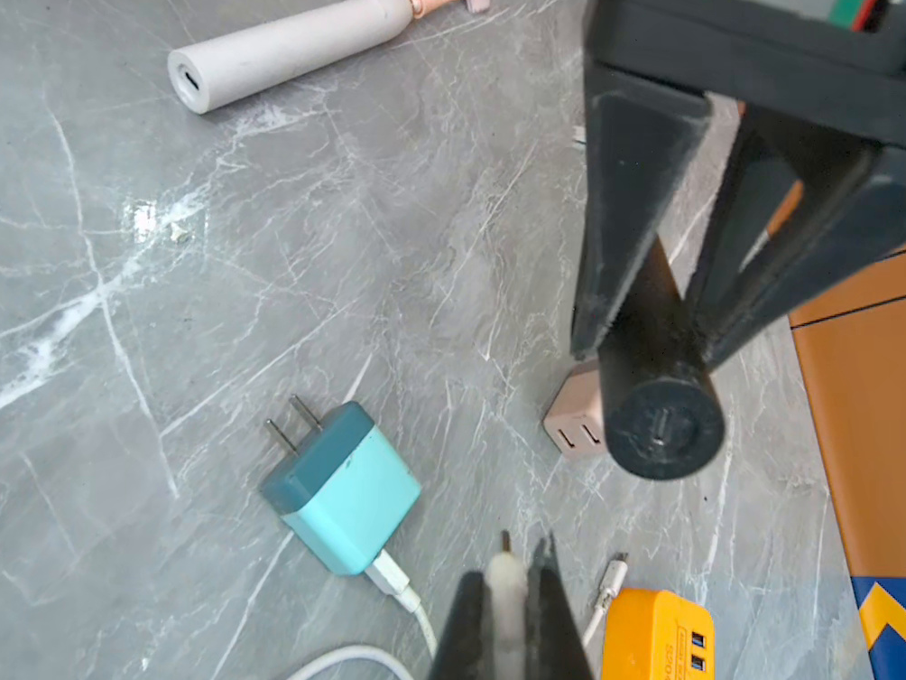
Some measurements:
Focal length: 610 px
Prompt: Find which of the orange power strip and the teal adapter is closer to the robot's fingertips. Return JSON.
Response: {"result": "teal adapter"}

